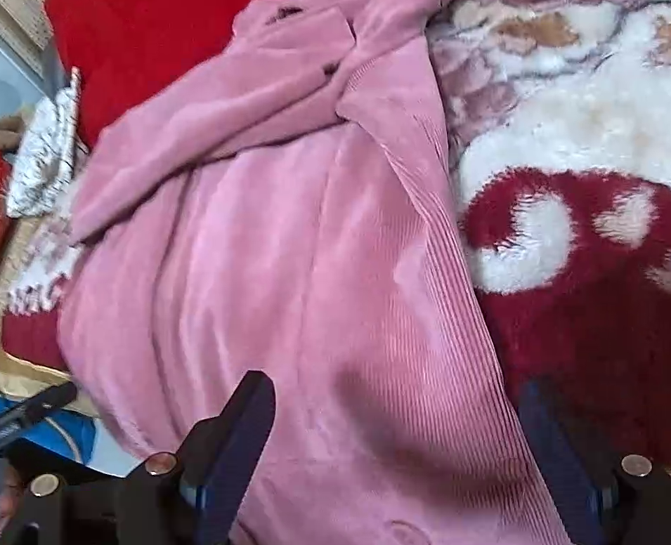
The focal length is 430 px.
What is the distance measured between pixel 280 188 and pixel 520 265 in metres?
0.13

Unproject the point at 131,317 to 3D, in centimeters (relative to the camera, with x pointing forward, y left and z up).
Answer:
(26.5, 13.7, -3.0)

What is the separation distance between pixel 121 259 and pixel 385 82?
0.23 meters

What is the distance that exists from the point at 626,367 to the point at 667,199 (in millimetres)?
56

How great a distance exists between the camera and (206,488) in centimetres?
7.1

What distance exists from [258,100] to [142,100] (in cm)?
65.9

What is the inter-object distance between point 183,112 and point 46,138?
0.88 metres

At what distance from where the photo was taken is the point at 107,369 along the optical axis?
27.5cm

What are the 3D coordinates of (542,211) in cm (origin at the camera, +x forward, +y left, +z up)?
(13.3, -6.9, 2.0)

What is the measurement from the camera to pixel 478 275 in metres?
0.14

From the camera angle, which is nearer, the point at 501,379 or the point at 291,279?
the point at 501,379

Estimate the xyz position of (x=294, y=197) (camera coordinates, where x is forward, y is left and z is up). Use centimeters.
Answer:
(20.9, 2.0, 3.6)

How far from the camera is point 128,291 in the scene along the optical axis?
0.28m

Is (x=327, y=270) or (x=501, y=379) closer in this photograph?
(x=501, y=379)

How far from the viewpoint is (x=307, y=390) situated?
156mm

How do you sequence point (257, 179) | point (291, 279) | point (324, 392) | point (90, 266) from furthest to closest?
1. point (90, 266)
2. point (257, 179)
3. point (291, 279)
4. point (324, 392)

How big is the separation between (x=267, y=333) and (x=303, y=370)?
0.03 m

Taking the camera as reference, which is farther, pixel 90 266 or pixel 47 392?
pixel 90 266

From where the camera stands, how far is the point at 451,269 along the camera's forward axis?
13.5cm

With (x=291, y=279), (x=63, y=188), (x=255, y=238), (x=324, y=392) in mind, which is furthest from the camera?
(x=63, y=188)

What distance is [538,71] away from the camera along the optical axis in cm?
17.0

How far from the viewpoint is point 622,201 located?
0.12m

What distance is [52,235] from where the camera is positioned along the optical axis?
2.149 feet
